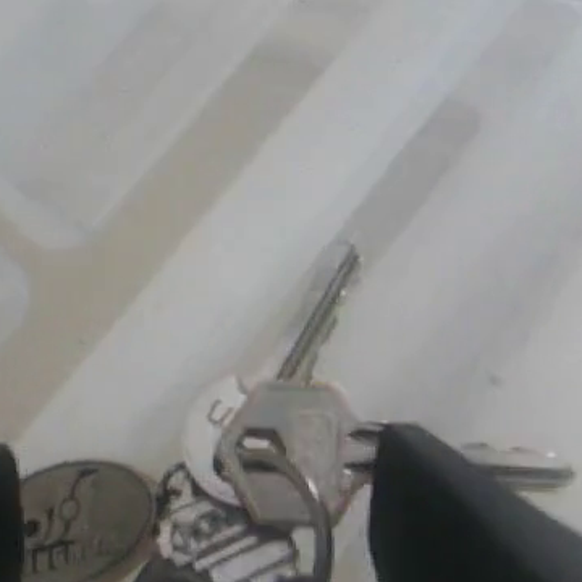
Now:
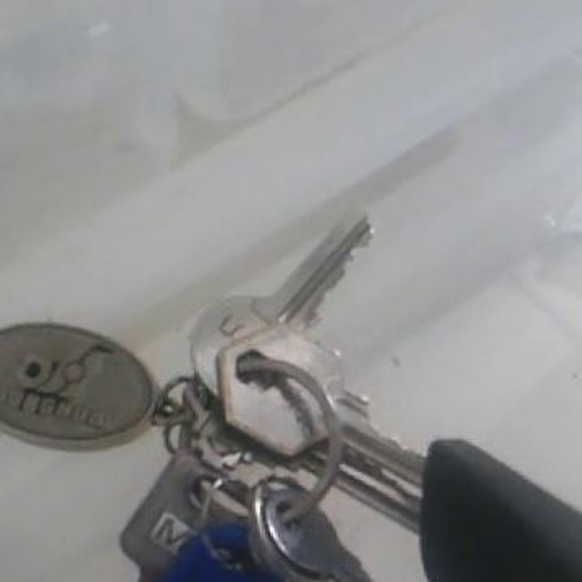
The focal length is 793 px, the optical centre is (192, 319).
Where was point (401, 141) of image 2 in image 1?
[419, 133]
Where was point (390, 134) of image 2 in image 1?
[405, 131]
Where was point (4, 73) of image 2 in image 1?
[22, 215]
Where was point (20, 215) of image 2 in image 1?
[66, 343]
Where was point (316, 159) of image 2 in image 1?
[335, 185]
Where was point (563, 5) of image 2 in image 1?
out of view
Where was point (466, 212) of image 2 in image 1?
[513, 181]
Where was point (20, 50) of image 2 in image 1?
[31, 188]
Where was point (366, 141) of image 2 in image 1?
[382, 147]
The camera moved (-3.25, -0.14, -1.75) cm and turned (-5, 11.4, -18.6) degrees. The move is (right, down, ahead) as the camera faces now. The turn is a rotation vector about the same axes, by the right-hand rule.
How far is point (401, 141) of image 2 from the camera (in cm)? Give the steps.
Same point in image 1: (419, 133)
Lens distortion: small
Corrected for the turn = (419, 133) rotated by (5, -11.4, 18.6) degrees = (318, 125)
Shift in x = 318 - 401 = -83 px
Pixels from centre = 318 - 192 = 126 px
Depth = (focal length * move right - pixels from centre * move ahead) / shift = (793 * (-3.25) - 126 * (-1.75)) / (-83) = (-2577.25 - (-220.5)) / (-83) = -2356.75 / (-83) = 28.4 cm
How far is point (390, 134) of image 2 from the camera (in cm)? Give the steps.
Same point in image 1: (405, 131)
Lens distortion: small
Corrected for the turn = (405, 131) rotated by (5, -11.4, 18.6) degrees = (306, 118)
Shift in x = 306 - 390 = -84 px
Pixels from centre = 306 - 192 = 114 px
Depth = (focal length * move right - pixels from centre * move ahead) / shift = (793 * (-3.25) - 114 * (-1.75)) / (-84) = (-2577.25 - (-199.5)) / (-84) = -2377.75 / (-84) = 28.3 cm
